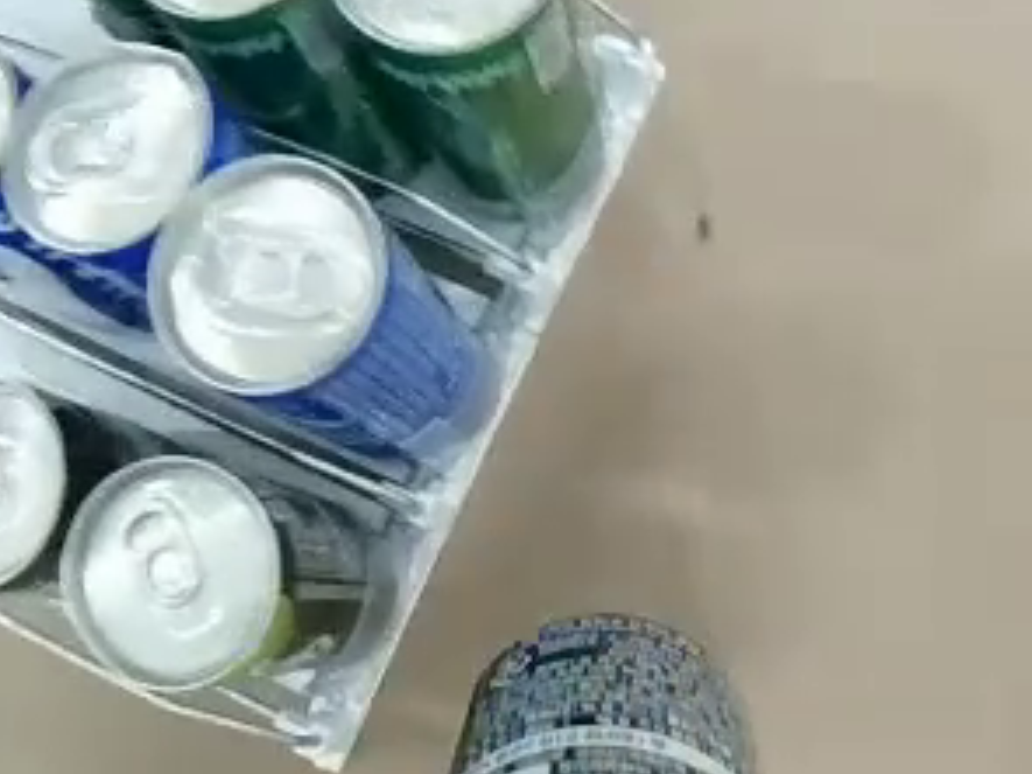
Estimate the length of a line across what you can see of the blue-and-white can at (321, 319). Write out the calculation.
Physical size: about 4.6 cm
Edges: (244, 398), (399, 242)
Size in the image = sqrt((399 - 244)^2 + (398 - 242)^2) = 220 px
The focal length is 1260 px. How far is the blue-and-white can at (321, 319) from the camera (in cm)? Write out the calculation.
Depth = focal length * physical size / size in the image = 1260 * 4.6 / 220 = 26.3 cm
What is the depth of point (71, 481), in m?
0.277
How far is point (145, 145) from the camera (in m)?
0.260
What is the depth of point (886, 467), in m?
0.385
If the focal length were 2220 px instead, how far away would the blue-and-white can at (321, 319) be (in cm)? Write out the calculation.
Depth = focal length * physical size / size in the image = 2220 * 4.6 / 220 = 46.4 cm
